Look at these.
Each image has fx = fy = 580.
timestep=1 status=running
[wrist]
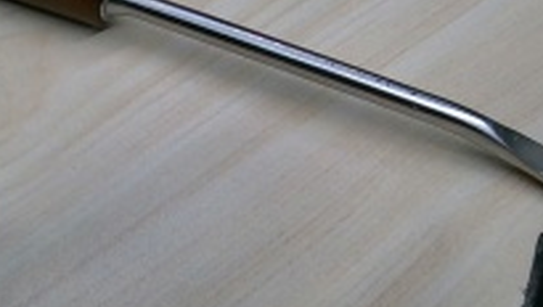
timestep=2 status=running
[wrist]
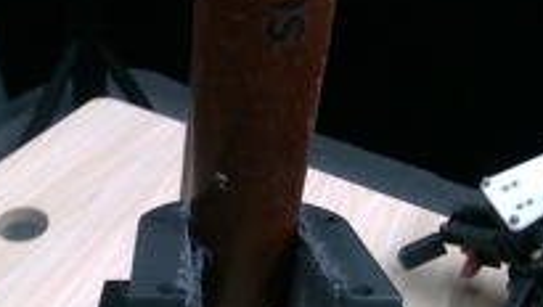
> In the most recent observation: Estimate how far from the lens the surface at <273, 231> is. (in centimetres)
9.2 centimeters
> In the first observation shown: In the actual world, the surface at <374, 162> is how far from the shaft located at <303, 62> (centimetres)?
3.2 centimeters
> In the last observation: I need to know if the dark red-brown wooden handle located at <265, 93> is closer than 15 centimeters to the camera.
yes
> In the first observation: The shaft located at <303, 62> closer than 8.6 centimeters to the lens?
no
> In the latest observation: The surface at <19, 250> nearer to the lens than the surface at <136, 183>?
yes
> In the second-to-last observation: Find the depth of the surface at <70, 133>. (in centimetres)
13.9 centimeters
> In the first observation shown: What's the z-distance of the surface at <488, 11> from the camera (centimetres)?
18.9 centimeters
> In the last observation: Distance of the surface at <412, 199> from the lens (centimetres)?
174.6 centimeters
